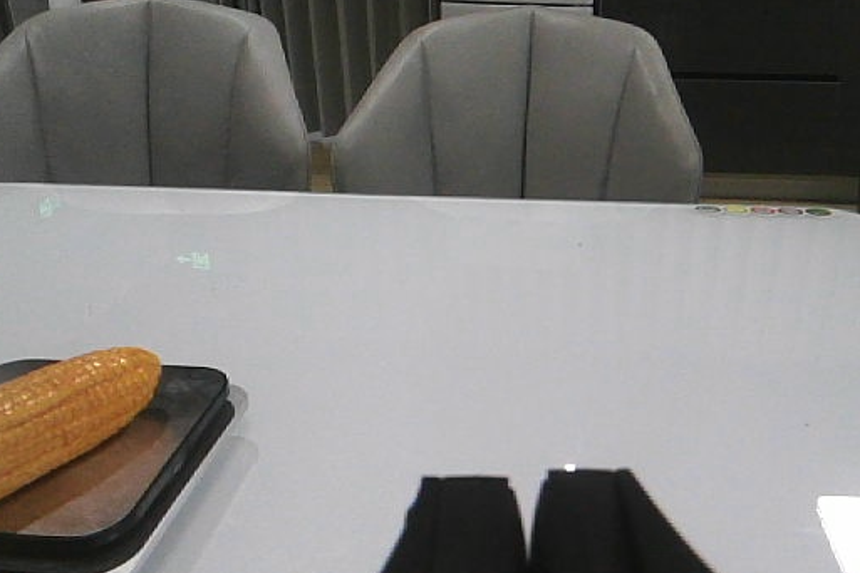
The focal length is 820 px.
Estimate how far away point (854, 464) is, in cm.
44.9
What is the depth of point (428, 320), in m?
0.604
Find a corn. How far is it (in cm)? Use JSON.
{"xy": [46, 418], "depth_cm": 36.0}
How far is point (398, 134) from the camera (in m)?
1.101
